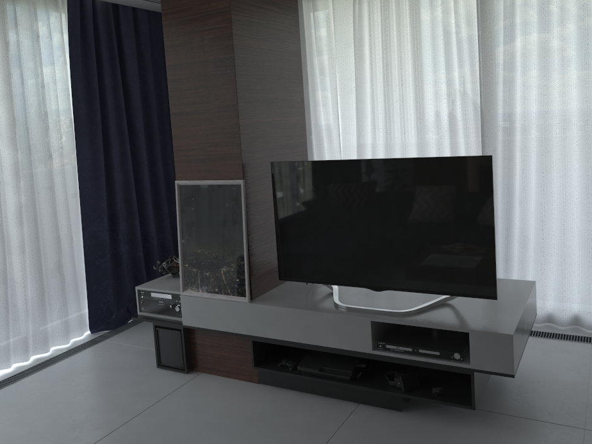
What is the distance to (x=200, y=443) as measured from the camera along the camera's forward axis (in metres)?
2.82

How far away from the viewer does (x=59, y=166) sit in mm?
4104

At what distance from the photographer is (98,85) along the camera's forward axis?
4.38 metres

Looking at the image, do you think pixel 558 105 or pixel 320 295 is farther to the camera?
pixel 558 105

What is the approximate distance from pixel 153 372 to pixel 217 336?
1.71 ft

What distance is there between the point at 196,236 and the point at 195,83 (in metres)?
0.90

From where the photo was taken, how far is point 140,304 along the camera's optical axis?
3.77 m

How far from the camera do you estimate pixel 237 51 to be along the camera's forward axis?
3097 millimetres

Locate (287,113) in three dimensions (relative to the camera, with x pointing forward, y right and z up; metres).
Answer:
(3.60, -0.06, 0.70)

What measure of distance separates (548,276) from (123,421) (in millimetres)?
2841

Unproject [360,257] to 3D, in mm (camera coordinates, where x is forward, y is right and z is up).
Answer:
(3094, 349, -189)

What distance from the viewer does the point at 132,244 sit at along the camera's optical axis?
15.5 ft

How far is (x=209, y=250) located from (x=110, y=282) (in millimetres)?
1524

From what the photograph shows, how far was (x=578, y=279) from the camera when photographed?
12.6 feet

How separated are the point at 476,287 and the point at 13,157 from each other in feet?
9.89

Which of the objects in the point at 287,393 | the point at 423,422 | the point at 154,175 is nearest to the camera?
the point at 423,422

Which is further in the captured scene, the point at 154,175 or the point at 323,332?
the point at 154,175

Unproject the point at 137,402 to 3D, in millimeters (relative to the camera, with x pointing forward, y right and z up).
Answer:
(3283, -894, -1010)

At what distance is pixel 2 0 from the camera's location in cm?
360

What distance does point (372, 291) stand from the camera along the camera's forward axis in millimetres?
3334

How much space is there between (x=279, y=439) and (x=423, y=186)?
55.8 inches

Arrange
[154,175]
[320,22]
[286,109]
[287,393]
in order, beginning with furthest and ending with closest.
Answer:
[154,175]
[320,22]
[286,109]
[287,393]

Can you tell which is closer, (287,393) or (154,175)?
(287,393)
